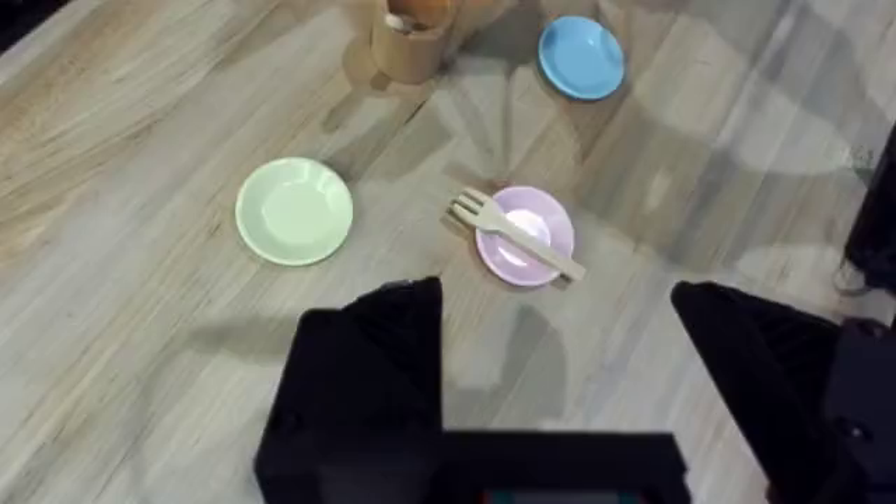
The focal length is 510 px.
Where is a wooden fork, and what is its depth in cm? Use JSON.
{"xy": [478, 210], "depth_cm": 38.0}
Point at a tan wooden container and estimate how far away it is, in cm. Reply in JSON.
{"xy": [409, 53], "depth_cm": 37.4}
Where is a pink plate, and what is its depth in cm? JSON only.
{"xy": [534, 210], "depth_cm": 40.0}
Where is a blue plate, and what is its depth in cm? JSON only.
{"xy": [580, 51], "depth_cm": 44.6}
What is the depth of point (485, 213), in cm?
37.9
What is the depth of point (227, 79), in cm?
38.1
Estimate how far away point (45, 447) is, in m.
0.307
